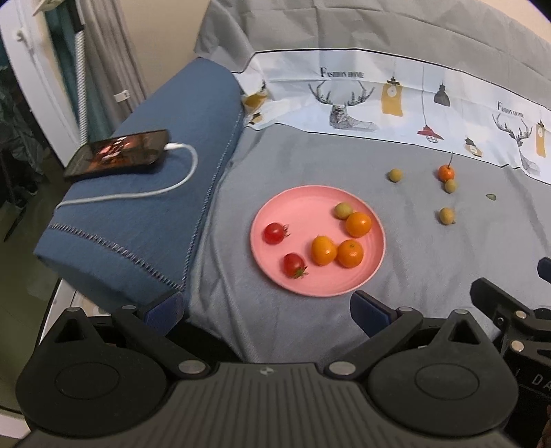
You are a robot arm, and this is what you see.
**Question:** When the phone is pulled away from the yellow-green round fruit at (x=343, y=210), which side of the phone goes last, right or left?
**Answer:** Right.

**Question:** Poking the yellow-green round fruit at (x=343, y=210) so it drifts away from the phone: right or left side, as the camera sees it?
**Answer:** Left.

